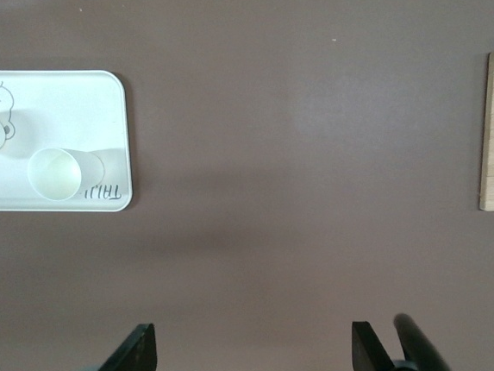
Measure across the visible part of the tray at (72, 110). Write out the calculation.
Actual size ≈ 22.4 cm
Edges: (65, 71), (65, 210)
Size in the image = 210 - 71 = 139 px
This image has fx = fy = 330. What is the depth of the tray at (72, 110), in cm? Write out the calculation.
Distance = focal length · actual size / size in the image = 330 · 22.4 / 139 = 53.2 cm
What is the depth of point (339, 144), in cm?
52.5
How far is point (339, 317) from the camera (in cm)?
58.2
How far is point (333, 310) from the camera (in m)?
0.580
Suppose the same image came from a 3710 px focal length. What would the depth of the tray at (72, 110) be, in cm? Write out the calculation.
Distance = focal length · actual size / size in the image = 3710 · 22.4 / 139 = 597.9 cm
